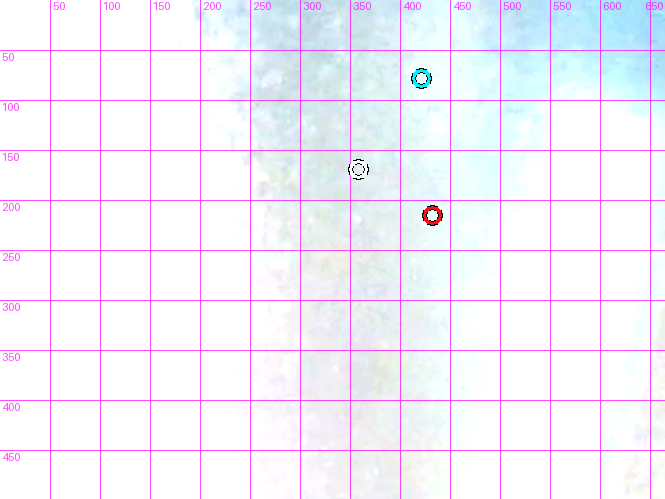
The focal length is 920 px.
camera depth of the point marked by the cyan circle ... 1.9 in
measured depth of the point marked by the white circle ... 1.9 in
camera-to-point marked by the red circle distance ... 2.0 in
